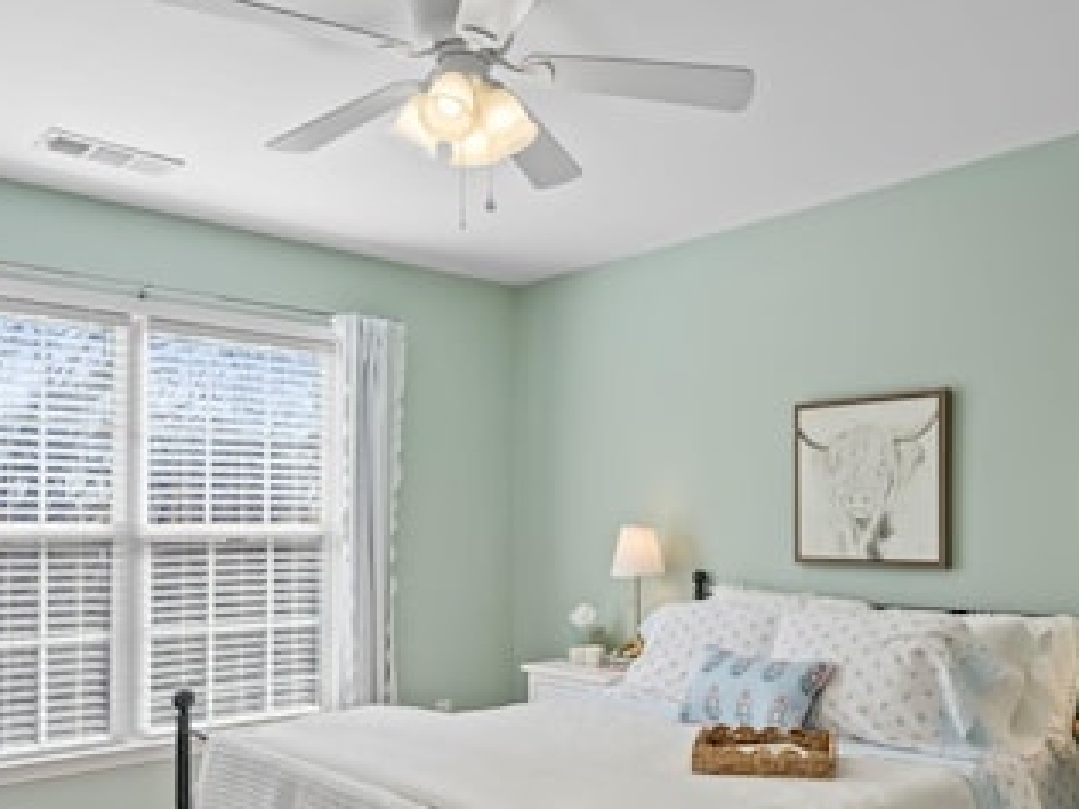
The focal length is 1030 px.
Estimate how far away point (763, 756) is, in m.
2.69
